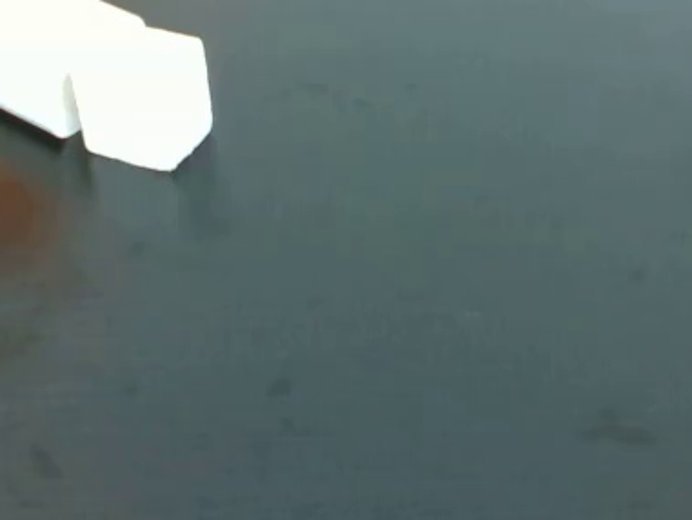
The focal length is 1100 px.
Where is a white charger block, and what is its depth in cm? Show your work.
Position in the image: (144, 99)
Endpoints: (134, 33), (152, 168)
Size in the image = sqrt((152 - 134)^2 + (168 - 33)^2) = 136 px
Actual size: about 4.2 cm
Depth = focal length * actual size / size in the image = 1100 * 4.2 / 136 = 34.0 cm
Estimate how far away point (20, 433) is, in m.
0.270
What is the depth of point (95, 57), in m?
0.337
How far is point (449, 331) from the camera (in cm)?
29.5
